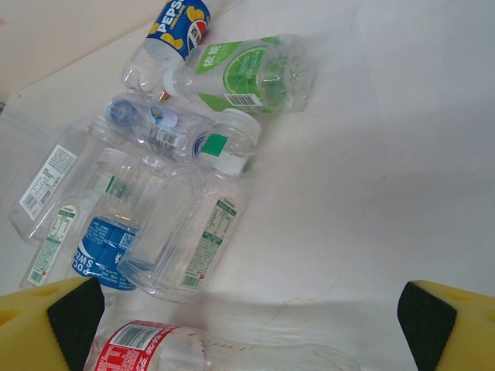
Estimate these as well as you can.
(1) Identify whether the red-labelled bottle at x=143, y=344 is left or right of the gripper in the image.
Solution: left
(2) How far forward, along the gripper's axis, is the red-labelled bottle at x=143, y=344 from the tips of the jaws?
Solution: 6.0 centimeters
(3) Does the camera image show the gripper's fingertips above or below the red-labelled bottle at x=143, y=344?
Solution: above
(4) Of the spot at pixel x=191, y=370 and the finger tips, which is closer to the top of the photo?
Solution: the finger tips
